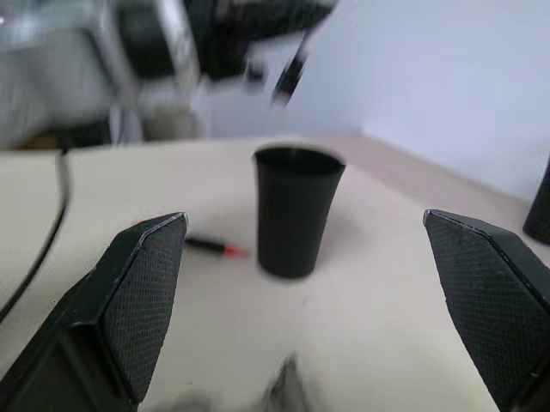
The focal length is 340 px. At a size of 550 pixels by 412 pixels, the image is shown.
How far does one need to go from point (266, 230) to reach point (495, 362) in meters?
0.24

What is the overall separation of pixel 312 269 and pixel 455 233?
25.1 cm

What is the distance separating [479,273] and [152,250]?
7.3 cm

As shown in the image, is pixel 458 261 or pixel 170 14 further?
pixel 170 14

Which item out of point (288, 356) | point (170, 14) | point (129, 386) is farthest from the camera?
point (288, 356)

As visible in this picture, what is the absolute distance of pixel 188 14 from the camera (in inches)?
7.10

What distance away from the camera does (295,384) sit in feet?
0.66

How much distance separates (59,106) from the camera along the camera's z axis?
0.18m

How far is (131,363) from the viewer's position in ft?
0.21

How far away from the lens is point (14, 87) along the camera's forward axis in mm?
164

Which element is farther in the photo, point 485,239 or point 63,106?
point 63,106

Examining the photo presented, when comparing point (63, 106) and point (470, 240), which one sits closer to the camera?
point (470, 240)

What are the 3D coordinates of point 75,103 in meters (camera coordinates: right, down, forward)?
(-0.104, -0.055, 0.179)

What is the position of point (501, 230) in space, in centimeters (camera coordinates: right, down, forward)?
(5.2, 0.6, 7.6)

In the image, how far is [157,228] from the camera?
0.263 ft

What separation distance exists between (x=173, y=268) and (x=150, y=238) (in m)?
0.02

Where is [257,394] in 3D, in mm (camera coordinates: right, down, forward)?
(-9, 121, 217)

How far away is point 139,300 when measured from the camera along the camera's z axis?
0.07m

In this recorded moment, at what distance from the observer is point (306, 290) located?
0.32m

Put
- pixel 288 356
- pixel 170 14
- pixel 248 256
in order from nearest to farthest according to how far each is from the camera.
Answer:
pixel 170 14 < pixel 288 356 < pixel 248 256

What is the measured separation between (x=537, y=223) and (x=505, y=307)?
1.549 feet

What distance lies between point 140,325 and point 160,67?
0.16m

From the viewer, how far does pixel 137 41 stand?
17.7 centimetres
